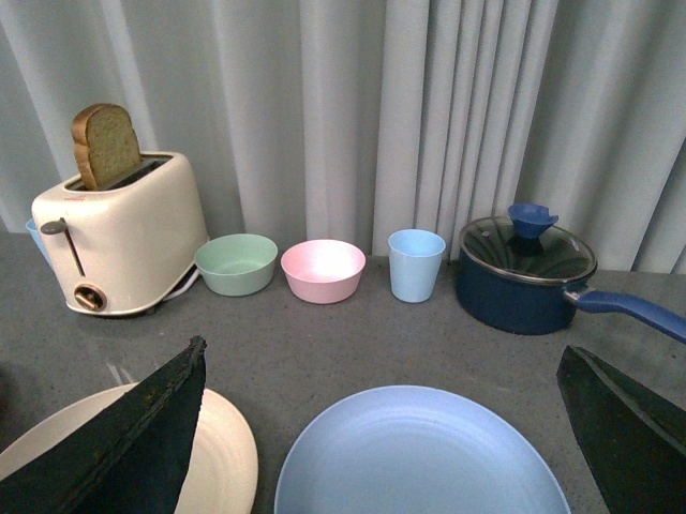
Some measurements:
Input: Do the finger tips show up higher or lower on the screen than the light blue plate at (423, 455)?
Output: Higher.
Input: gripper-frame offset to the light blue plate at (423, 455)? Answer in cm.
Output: right: 6.4, down: 27.3, forward: 16.8
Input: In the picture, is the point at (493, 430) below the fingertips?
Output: Yes.
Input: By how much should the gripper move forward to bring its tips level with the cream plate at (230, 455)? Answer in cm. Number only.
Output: 15.7
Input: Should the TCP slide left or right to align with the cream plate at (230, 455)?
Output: left
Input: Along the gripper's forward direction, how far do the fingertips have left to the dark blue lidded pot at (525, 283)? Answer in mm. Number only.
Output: 339
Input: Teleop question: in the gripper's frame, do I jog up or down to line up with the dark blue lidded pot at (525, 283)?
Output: down
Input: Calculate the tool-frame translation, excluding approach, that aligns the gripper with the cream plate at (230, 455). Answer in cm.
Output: left: 10.5, down: 25.7
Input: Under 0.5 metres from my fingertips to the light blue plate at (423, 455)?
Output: Yes.
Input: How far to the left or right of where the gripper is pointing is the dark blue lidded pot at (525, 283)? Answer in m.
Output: right: 0.202
